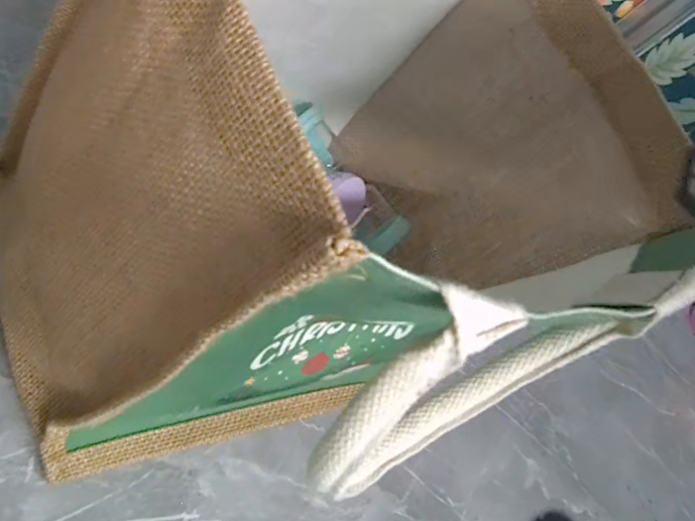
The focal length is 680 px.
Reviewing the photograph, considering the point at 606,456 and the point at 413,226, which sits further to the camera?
the point at 606,456

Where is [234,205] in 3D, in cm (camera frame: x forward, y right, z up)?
(19.7, -3.5, 1.6)

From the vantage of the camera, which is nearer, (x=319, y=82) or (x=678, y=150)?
(x=678, y=150)

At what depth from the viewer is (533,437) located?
1.851 ft

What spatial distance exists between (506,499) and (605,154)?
0.835ft

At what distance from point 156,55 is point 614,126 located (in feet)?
0.794

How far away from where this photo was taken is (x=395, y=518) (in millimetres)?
456

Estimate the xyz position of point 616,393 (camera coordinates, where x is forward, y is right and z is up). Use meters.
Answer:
(0.653, 0.216, -0.099)

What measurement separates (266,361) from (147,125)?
135 mm

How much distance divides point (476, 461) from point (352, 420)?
307 mm

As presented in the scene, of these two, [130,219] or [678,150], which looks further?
[678,150]

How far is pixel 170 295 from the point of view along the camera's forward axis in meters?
0.226

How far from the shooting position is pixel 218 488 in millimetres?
388

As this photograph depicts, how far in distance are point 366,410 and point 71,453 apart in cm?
18.6

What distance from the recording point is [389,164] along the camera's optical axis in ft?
1.582

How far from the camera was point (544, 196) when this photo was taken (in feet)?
1.295

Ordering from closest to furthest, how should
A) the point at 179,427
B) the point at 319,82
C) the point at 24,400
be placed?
the point at 24,400, the point at 179,427, the point at 319,82

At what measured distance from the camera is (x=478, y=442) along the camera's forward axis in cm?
52.8

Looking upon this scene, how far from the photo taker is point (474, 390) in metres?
0.323

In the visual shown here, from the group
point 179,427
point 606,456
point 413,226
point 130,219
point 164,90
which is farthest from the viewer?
point 606,456

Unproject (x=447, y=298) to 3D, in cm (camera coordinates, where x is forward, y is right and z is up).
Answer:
(19.9, 2.5, -0.9)

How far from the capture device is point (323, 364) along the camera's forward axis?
364mm

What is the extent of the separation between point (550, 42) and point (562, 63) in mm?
13
